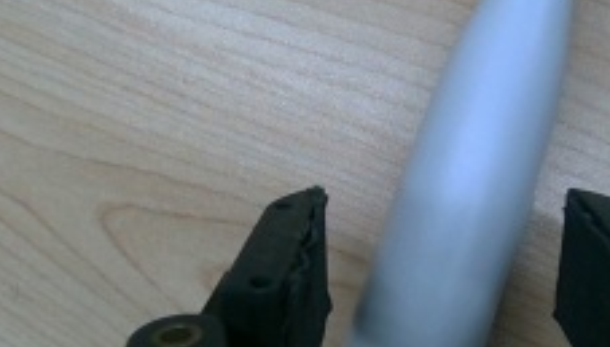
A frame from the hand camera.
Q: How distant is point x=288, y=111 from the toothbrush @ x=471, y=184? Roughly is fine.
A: 0.05 m
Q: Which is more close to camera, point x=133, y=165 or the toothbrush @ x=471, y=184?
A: the toothbrush @ x=471, y=184
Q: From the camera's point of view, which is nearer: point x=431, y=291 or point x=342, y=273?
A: point x=431, y=291
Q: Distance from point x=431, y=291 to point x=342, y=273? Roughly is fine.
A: 0.03 m
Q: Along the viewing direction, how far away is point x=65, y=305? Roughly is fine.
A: 0.14 m
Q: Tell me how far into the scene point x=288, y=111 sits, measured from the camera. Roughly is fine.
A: 0.13 m
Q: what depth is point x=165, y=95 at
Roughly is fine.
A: 0.14 m
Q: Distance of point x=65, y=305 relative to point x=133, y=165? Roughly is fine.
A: 0.03 m
